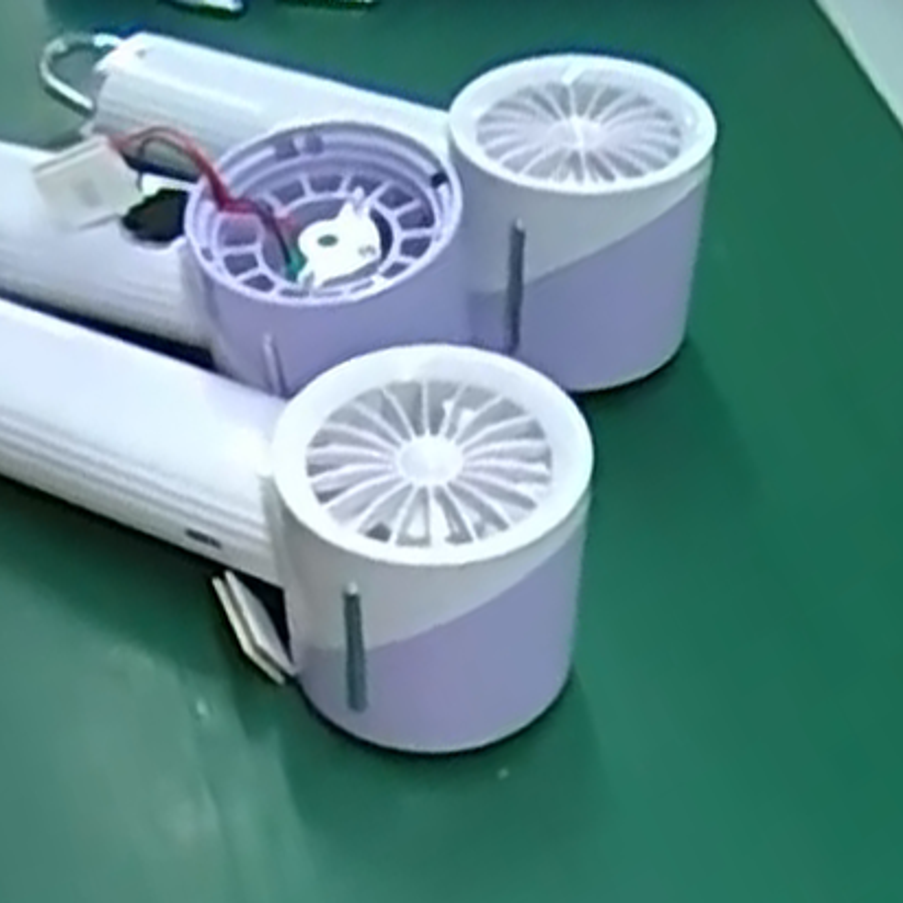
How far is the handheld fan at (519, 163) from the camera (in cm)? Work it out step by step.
Opposite edges: (42, 82), (716, 116)
True size ≈ 17.5 cm
Size in the image = √((716 − 42)² + (116 − 82)²) = 675 px
Focal length ≈ 1630 px
Distance = focal length × true size ÷ size in the image = 1630 × 17.5 ÷ 675 = 42.3 cm
